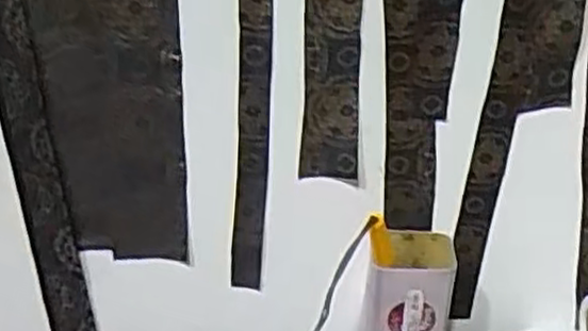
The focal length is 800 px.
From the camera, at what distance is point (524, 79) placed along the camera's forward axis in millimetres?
664

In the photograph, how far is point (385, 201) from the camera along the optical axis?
2.338ft

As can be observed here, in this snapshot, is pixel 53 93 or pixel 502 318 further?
pixel 502 318

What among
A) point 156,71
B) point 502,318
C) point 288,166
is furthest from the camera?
point 502,318

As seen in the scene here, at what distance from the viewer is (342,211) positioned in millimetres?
712

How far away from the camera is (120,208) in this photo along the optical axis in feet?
2.247

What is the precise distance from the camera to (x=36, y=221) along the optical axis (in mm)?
678

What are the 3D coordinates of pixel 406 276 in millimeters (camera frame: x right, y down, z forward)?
(94, 93, 671)

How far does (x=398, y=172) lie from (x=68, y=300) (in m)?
0.310

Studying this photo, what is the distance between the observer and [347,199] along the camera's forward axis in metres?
0.704

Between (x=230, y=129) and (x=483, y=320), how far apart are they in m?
0.316

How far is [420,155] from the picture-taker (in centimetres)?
68.9

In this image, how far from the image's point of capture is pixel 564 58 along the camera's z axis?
0.655 meters

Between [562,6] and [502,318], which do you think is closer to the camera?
[562,6]

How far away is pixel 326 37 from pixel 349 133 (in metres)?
0.087

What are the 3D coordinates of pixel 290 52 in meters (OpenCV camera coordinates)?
(-0.003, -0.089, 0.632)

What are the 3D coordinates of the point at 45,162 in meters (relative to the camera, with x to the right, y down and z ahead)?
(-0.199, -0.003, 0.654)

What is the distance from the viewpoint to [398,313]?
0.690 m

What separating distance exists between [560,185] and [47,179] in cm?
45.0

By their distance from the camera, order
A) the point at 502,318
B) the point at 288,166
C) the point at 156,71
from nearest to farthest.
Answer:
the point at 156,71, the point at 288,166, the point at 502,318

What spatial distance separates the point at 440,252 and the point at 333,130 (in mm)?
159

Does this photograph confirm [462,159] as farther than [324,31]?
Yes

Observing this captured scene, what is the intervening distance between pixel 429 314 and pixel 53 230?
12.86 inches
